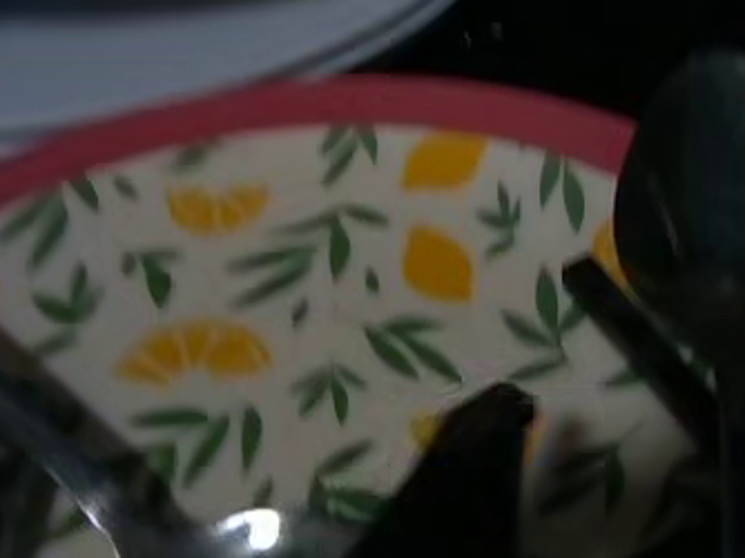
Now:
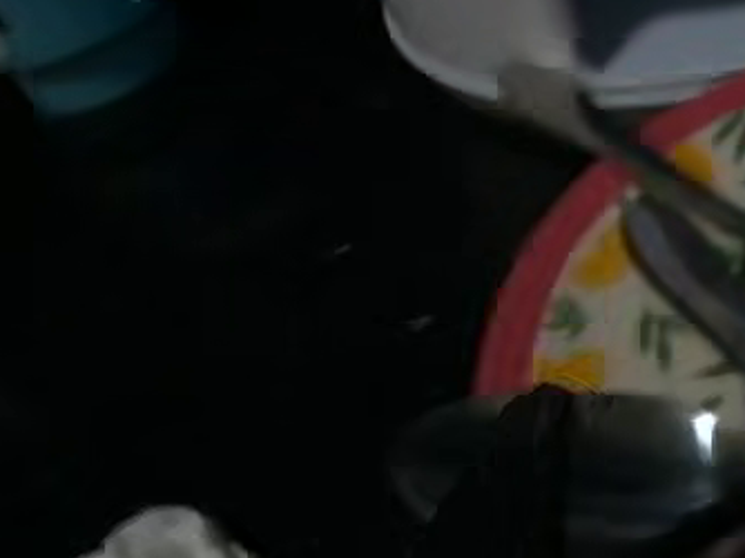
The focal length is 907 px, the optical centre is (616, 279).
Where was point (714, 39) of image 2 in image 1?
[52, 71]
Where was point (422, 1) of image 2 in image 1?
out of view
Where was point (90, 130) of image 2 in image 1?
out of view
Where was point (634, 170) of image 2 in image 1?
out of view
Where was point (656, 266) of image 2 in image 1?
out of view
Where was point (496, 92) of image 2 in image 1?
out of view
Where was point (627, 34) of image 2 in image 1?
out of view
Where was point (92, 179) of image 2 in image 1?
out of view
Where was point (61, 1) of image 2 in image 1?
out of view
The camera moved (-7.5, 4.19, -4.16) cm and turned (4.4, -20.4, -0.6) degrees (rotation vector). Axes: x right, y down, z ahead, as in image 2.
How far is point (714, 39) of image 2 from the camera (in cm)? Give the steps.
Same point in image 1: (52, 71)
Lens distortion: small
Without the rotation = (52, 71) rotated by (-4.4, 20.4, 0.6) degrees = (438, 163)
Disparity in x = 438 - 714 = -276 px
Pixels from centre = 438 - 616 = -178 px
Depth = (focal length × move right - pixels from centre × move ahead) / disparity = (907 × (-7.5) - (-178) × (-4.16)) / (-276) = (-6802.5 - 740.48) / (-276) = -7542.98 / (-276) = 27.3 cm
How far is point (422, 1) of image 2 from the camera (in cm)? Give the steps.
Same point in image 1: out of view, so can't triangulate
Depth by eye ≈ 28.5 cm
